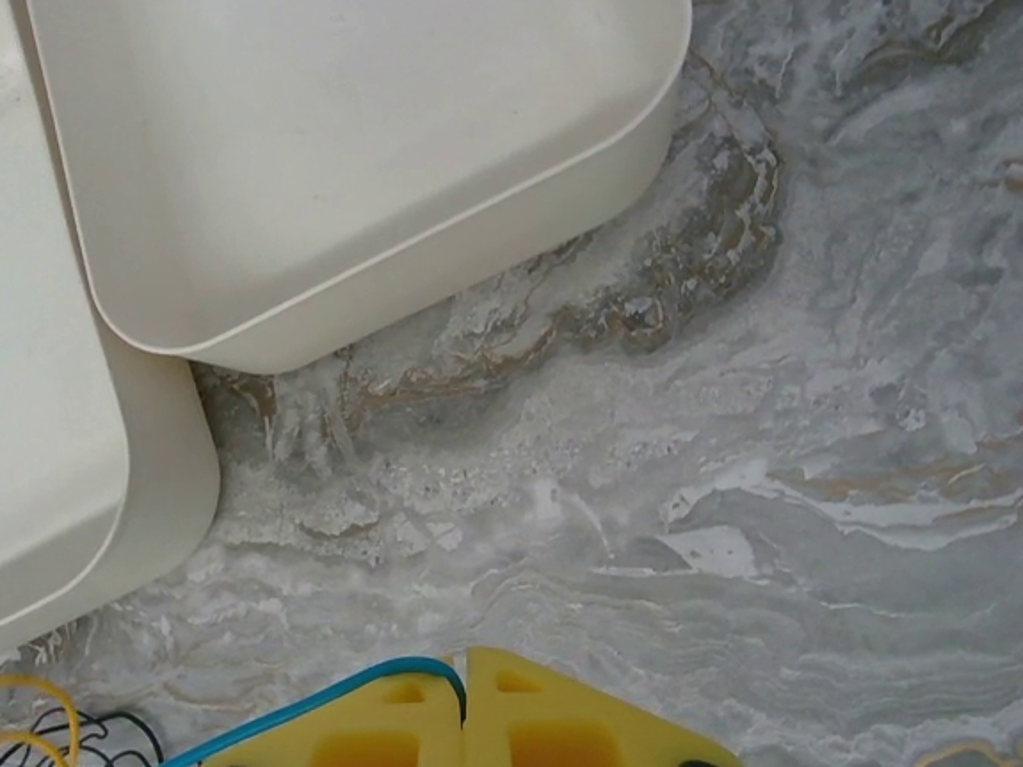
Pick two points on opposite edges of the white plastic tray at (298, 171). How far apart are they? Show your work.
True span ~ 24.6 cm
Opposite edges: (70, 185), (646, 185)
Span in pixels = 646 - 70 = 576 px
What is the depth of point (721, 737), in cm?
26.1
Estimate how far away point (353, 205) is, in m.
0.342
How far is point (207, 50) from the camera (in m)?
0.384
